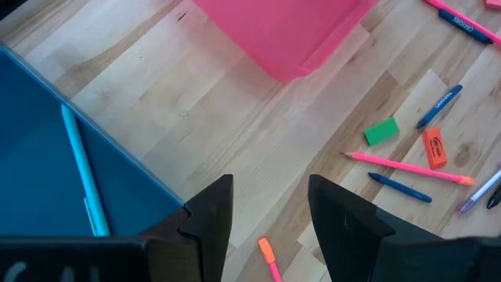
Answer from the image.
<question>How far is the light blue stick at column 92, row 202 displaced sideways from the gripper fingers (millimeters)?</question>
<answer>158 mm to the left.</answer>
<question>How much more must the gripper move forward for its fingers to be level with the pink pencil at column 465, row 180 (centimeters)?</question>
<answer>18.3 cm.</answer>
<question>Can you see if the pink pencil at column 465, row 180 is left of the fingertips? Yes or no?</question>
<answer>No.</answer>
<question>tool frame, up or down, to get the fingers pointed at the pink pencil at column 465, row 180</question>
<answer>Down.</answer>
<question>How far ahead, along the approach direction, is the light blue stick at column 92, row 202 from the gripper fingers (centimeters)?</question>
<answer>10.2 cm.</answer>
